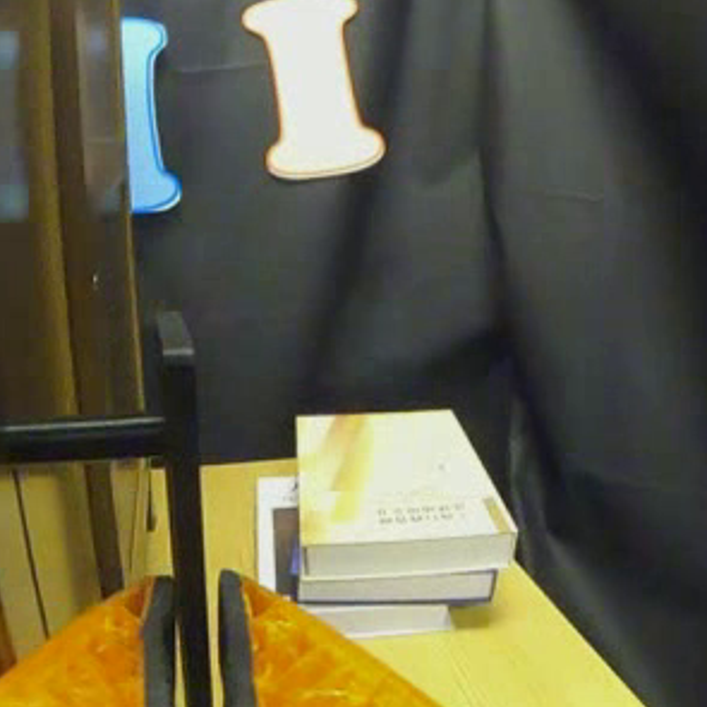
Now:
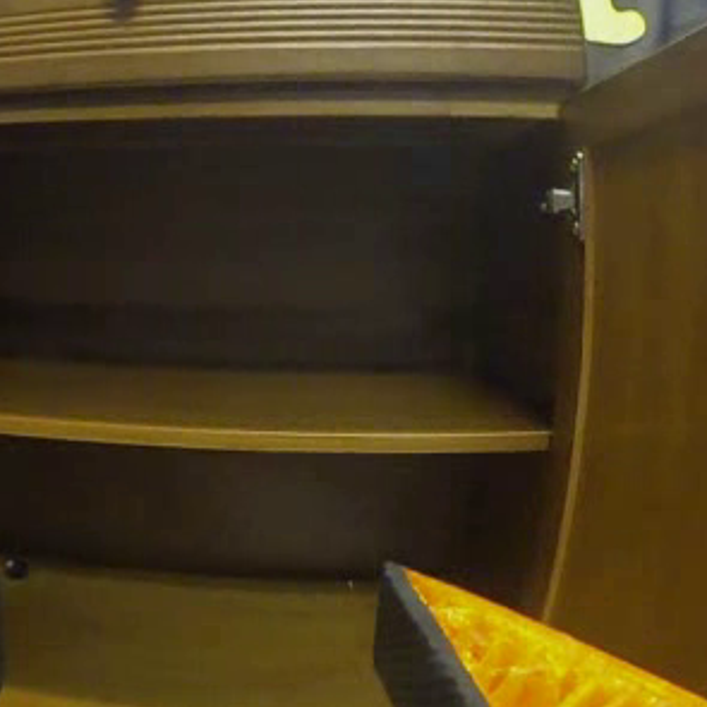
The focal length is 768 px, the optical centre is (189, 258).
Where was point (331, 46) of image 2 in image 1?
out of view
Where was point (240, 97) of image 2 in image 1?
out of view
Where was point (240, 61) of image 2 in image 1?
out of view
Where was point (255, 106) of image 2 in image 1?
out of view
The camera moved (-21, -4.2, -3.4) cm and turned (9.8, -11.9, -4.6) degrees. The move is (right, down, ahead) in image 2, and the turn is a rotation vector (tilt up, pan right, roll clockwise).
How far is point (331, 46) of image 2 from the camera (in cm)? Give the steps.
Same point in image 1: out of view, so can't triangulate
Estimated depth ≈ 41.2 cm
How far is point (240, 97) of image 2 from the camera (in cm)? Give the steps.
Same point in image 1: out of view, so can't triangulate
Estimated depth ≈ 42.5 cm
